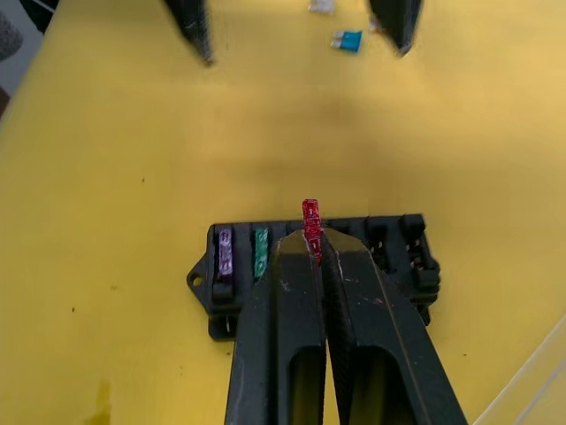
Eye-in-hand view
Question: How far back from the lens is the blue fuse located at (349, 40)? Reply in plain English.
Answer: 22.9 cm from the camera.

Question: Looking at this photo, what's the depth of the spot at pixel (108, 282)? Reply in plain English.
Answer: That's 15.3 cm.

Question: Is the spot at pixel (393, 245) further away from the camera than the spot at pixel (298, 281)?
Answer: yes

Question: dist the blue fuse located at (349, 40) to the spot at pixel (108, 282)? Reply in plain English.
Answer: ~20.4 cm

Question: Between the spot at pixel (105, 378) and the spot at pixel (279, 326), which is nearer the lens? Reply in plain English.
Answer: The spot at pixel (279, 326) is closer to the camera.

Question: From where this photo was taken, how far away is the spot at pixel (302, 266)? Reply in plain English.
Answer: Estimated at 7.4 cm.

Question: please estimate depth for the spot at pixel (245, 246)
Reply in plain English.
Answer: The depth is 14.0 cm.

